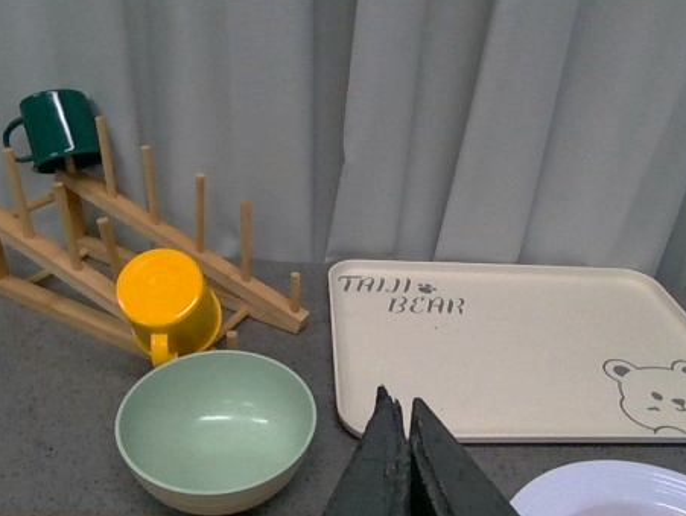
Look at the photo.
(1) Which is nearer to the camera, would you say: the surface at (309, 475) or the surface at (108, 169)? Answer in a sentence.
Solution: The surface at (309, 475) is closer to the camera.
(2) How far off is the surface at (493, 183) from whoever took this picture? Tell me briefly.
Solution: 0.662 metres or so.
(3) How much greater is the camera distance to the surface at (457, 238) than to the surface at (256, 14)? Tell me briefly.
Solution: 0.118 metres, approximately.
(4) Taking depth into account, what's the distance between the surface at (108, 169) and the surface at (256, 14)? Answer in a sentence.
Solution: It's about 0.215 metres.
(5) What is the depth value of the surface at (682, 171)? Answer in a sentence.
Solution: I'd say 0.669 metres.
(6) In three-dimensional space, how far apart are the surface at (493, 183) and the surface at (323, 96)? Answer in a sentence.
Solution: It comes to 0.203 metres.
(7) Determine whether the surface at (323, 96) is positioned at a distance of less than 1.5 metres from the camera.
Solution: yes
